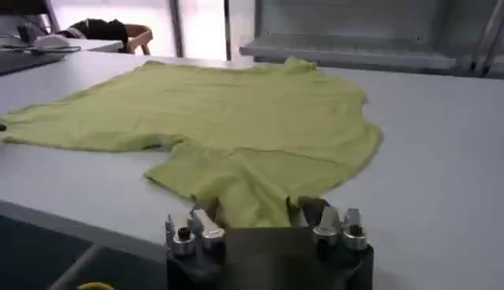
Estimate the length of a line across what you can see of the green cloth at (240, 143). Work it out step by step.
Physical size ~ 40.5 cm
Edge pixels: (52, 146), (378, 141)
Size in the image = sqrt((378 - 52)**2 + (146 - 141)**2) = 326 px
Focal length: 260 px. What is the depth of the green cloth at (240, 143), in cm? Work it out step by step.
Depth = focal length * physical size / size in the image = 260 * 40.5 / 326 = 32.3 cm
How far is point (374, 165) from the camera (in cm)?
28.6
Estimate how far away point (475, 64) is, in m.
0.927
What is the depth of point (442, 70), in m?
1.150
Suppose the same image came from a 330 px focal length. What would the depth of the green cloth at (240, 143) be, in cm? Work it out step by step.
Depth = focal length * physical size / size in the image = 330 * 40.5 / 326 = 41.0 cm
